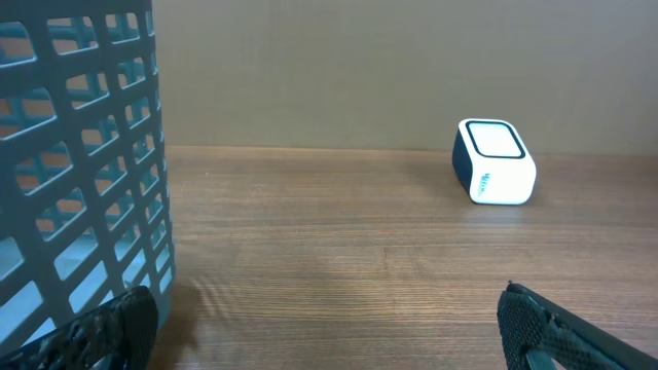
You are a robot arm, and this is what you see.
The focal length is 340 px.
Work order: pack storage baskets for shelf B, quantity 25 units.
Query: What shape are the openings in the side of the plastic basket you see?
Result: They are roughly square with rounded corners.
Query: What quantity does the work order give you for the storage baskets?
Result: 25 units
Query: If I'm looking through this camera, how far away is the spot at pixel column 224, row 176? In cm, please.
Result: 51.4 cm
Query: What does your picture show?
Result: It shows a blue-grey plastic basket and a small white and dark box-like device on a wood-grain surface, with dark gripper fingers at the bottom corners.
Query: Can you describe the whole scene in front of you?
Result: I see a brown wood-grain surface with a plain pale wall behind it. A blue-grey plastic basket with a grid of openings stands on the left, and a small white and dark box-like device sits toward the back on the right. Two dark gripper fingers show at the bottom corners.
Query: farther from camera: the grey basket at pixel column 93, row 154 or the spot at pixel column 339, row 184?
Result: the spot at pixel column 339, row 184
